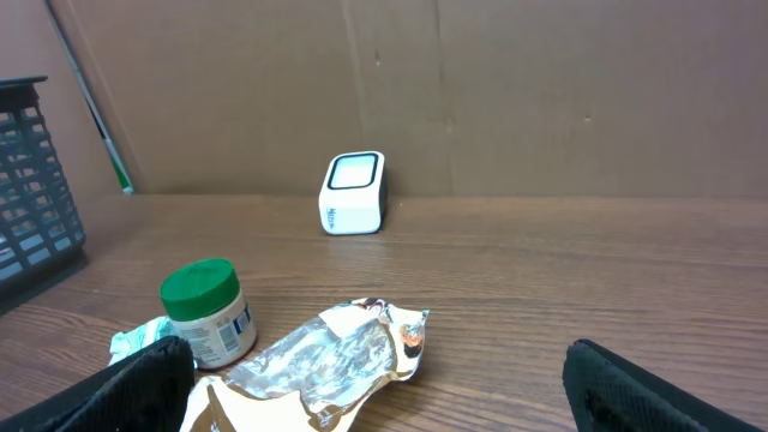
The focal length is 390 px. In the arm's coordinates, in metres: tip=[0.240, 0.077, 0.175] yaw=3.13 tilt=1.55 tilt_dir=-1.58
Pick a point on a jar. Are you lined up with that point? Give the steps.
Jar: at (201, 293)
Where the gripper would land if lowered vertically: below the image
Offset right in the image ≈ -0.172 m
Offset up in the image ≈ 0.196 m
Image right, in the arm's axes = (cos(yaw), sin(yaw)) = (cos(3.13), sin(3.13)) = (-1.000, 0.012)
Image up, in the arm's axes = (-sin(yaw), cos(yaw)) = (-0.012, -1.000)
Move = offset right × image right + offset up × image up = -0.172 × (-1.000, 0.012) + 0.196 × (-0.012, -1.000) = (0.170, -0.198) m
Target = tip + move = (0.240, 0.077) + (0.170, -0.198) = (0.410, -0.121) m
Length of the move = √(0.170² + (-0.198)²) = 0.261 m
Lined up (within 0.02 m)? 0.261 ≥ 0.02, so no
